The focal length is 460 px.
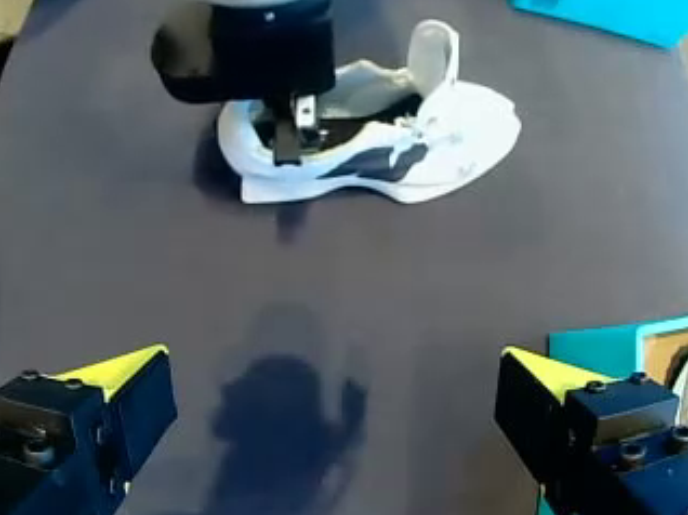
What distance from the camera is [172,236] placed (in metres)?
0.413

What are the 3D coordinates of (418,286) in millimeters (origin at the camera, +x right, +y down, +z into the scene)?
(71, 29, 432)

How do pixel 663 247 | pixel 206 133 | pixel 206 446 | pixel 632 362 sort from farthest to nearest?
pixel 663 247, pixel 206 133, pixel 206 446, pixel 632 362

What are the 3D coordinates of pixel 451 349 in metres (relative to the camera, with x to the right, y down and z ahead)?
(0.102, 0.090, 0.426)

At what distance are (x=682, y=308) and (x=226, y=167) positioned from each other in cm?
57.1

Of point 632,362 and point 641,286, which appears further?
point 641,286

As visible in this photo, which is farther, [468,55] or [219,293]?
[468,55]

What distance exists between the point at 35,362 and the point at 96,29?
0.384 m

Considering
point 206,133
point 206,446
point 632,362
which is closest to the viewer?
point 632,362

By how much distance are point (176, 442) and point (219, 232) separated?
207mm

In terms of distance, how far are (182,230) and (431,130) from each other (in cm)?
24.7

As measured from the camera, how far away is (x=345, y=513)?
1.284ft

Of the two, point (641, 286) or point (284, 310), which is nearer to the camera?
point (284, 310)

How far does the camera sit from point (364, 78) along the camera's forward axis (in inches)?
14.21

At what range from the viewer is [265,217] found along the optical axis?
0.426 meters

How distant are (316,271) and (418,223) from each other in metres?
0.109

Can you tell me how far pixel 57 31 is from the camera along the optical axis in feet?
1.403

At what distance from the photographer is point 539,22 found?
1.644ft

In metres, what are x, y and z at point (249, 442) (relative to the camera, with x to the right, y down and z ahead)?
(-0.085, 0.174, 0.393)

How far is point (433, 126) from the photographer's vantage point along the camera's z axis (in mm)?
370

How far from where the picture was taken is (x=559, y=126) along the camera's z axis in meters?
0.478

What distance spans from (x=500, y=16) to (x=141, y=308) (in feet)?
1.759

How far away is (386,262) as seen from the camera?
432mm
